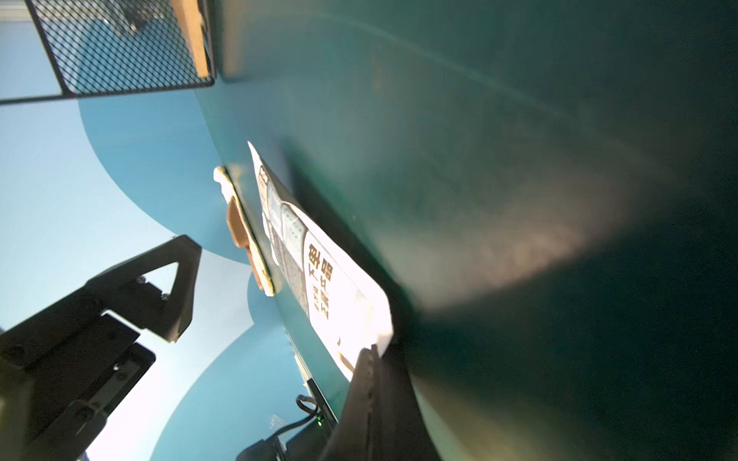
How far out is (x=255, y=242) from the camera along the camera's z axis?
0.479 metres

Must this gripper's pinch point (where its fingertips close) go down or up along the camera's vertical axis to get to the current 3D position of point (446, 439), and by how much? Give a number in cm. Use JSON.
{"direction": "down", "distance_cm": 1.8}

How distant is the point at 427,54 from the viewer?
1.78 inches

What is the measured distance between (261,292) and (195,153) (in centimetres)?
33.5

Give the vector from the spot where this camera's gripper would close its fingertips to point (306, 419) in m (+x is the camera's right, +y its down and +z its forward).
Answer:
(-0.100, 0.232, 0.299)

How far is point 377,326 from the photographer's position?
0.290 feet

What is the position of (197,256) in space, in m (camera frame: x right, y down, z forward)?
(-0.118, 0.023, 0.177)

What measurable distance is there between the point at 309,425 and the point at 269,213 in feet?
1.240

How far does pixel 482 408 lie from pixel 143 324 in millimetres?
215

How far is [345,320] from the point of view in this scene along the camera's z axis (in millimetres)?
107

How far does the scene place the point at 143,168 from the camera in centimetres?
53.6

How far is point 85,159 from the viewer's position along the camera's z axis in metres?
0.496

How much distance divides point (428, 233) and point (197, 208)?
654 mm

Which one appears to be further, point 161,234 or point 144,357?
point 161,234

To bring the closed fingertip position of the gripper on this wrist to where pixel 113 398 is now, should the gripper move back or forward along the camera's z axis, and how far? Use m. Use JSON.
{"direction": "forward", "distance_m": 0.060}

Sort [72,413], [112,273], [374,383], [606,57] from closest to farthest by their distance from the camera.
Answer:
[606,57], [374,383], [72,413], [112,273]

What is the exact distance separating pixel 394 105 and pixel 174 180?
663mm

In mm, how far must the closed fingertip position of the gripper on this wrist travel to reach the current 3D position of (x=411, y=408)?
29

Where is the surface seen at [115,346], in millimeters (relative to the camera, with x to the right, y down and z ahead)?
(-165, 77, 168)

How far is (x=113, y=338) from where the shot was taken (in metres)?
0.172

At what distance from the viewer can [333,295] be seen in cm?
11.0

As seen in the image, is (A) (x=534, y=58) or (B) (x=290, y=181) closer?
(A) (x=534, y=58)

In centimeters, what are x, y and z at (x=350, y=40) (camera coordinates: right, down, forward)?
(-0.4, -3.9, 6.0)

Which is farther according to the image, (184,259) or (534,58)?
(184,259)

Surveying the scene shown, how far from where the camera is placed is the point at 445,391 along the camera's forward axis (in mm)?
78

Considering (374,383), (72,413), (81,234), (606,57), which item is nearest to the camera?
(606,57)

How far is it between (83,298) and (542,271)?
0.248 meters
